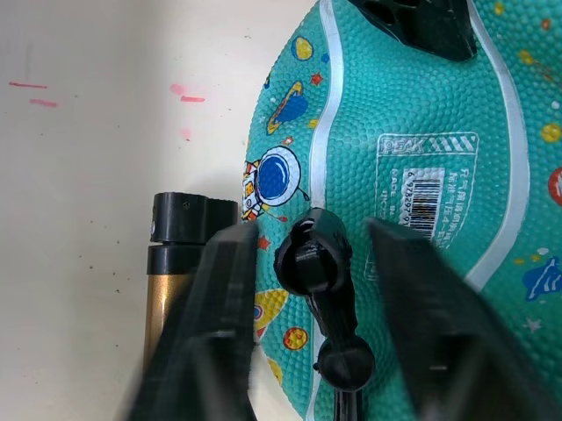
> Report the depth value at point (46, 356). Report lengths in inches. Tell me briefly.
About 7.0 inches from the camera.
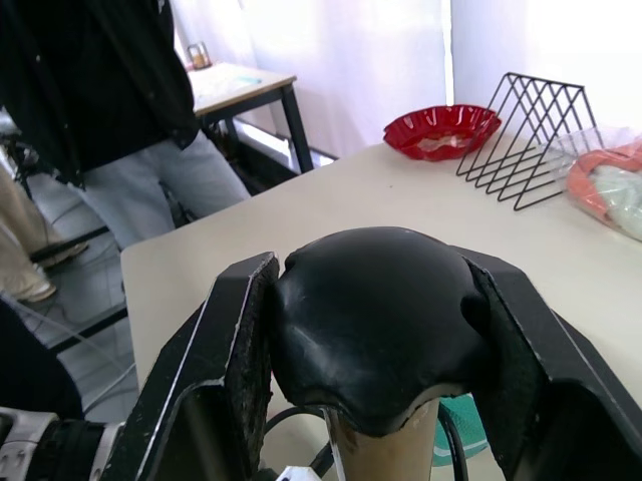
> Report the depth value at the person at (110, 100). Report lengths in inches. Tell me briefly.
About 35.2 inches from the camera.
